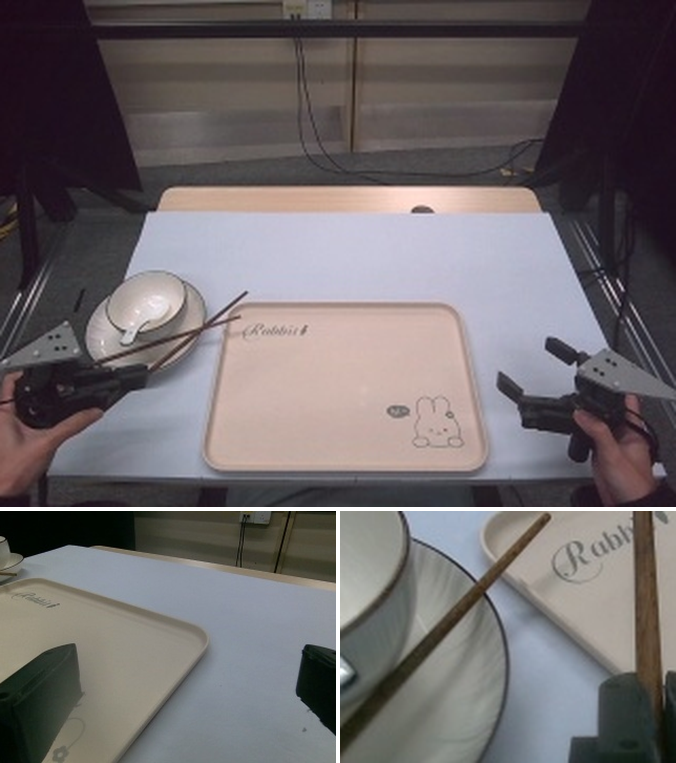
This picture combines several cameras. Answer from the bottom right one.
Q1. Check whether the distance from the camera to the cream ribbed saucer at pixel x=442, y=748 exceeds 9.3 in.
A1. Nope

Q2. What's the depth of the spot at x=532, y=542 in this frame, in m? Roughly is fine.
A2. The camera is 0.29 m from the spot at x=532, y=542.

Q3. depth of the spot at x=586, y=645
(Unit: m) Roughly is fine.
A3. It's about 0.23 m away.

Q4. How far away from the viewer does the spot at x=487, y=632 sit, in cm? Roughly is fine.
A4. Around 21 cm.

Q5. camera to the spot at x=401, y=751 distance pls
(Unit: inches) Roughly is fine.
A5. Around 8 in.

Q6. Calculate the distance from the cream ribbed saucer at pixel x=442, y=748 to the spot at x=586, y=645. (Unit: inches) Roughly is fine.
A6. That's roughly 3 in.

